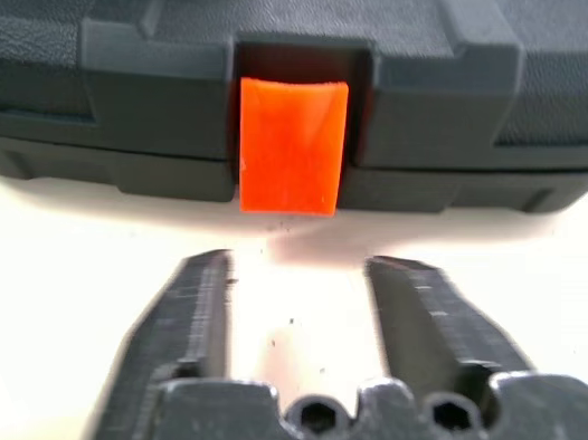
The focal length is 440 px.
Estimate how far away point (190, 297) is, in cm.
7.7
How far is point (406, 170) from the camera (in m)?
0.134
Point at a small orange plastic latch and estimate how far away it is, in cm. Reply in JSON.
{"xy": [291, 122], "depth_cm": 11.4}
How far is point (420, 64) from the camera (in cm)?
11.3
